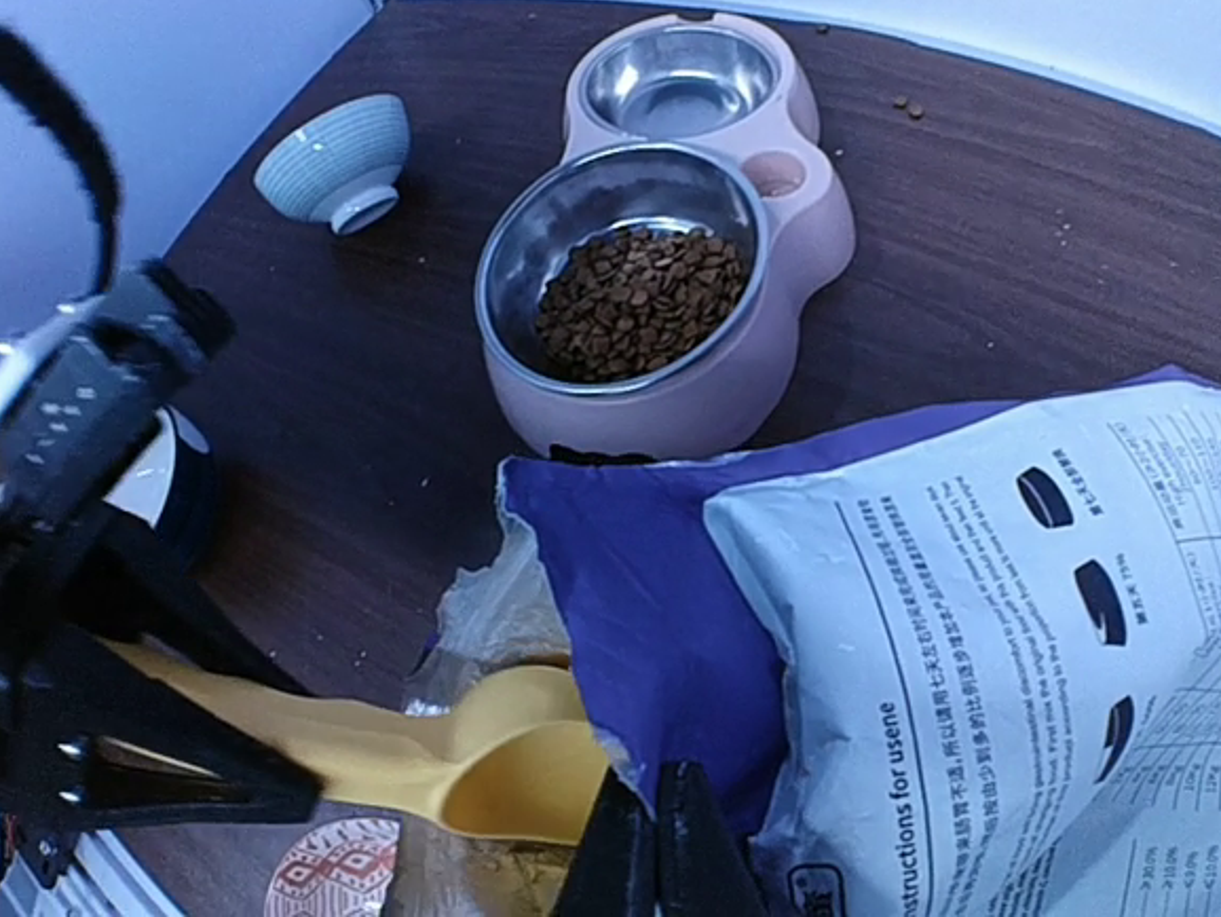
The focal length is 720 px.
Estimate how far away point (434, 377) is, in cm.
38.7
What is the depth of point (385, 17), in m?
0.610
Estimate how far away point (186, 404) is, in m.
0.421
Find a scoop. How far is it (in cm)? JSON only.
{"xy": [505, 768], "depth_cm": 17.0}
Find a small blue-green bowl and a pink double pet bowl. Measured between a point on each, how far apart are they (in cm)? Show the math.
Small blue-green bowl: at (332, 167), depth ≈ 38.8 cm
Pink double pet bowl: at (723, 161), depth ≈ 32.7 cm
Gap across the image ≈ 22.7 cm
Depth gap = 38.8 - 32.7 = 6.1 cm
Straight-line distance = √(gap across the image² + depth gap²) = √(22.7² + 6.1²) = 23.5 cm
